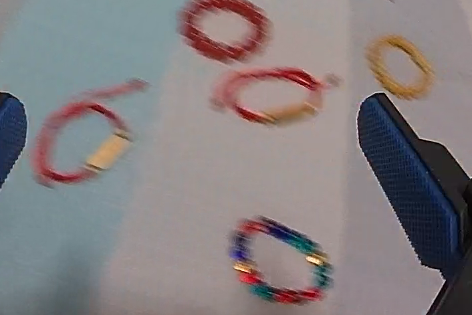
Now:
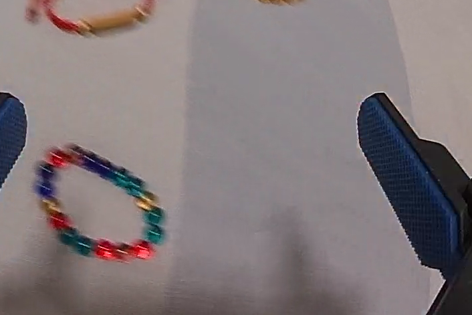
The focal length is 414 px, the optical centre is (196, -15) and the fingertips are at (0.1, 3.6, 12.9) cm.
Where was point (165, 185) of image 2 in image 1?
[331, 245]
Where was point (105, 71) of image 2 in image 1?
[284, 156]
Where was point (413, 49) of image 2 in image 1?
out of view
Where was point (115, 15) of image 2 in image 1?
[289, 107]
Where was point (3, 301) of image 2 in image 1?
out of view
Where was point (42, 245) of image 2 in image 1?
[237, 297]
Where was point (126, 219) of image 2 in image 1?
[301, 271]
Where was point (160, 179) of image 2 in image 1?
[327, 240]
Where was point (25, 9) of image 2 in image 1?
[209, 97]
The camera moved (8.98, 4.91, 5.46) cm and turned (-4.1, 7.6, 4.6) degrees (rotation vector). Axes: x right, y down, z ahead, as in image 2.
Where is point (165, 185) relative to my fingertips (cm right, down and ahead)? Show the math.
Match in image 1: (331, 245)
Lens distortion: too large to triangulate
Estimated depth ≈ 19.7 cm
Right of the camera ≈ -1.6 cm
Down from the camera ≈ 10.4 cm
Offset = (right, down, depth) - fingertips = (-1.6, 10.4, 19.7) - (0.1, 3.6, 12.9) = (-1.7, 6.8, 6.8) cm
Between the fingers? no
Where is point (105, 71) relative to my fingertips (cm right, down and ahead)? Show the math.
Match in image 1: (284, 156)
Lens distortion: too large to triangulate
Estimated depth ≈ 23.8 cm
Right of the camera ≈ -5.4 cm
Down from the camera ≈ 5.2 cm
Offset = (right, down, depth) - fingertips = (-5.4, 5.2, 23.8) - (0.1, 3.6, 12.9) = (-5.5, 1.6, 10.9) cm
Between the fingers? no
